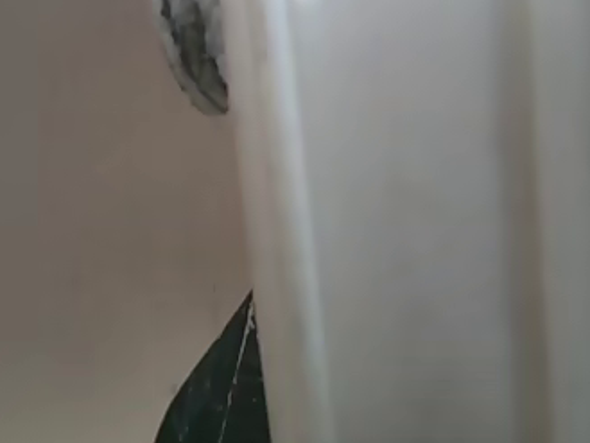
What's the distance between the spot at pixel (208, 65) and the spot at pixel (416, 226) in millimetres? -> 27
If I'm looking through this camera, how far away is the spot at pixel (413, 336) in millimetres? -> 57
How far from the camera would you say the spot at pixel (203, 400) is in millimetres? -> 71
So how far away from us is the spot at pixel (208, 65) in this picture in millimetres? -> 70
What's the distance to the spot at pixel (225, 341) from the camera position in millimetres? -> 77
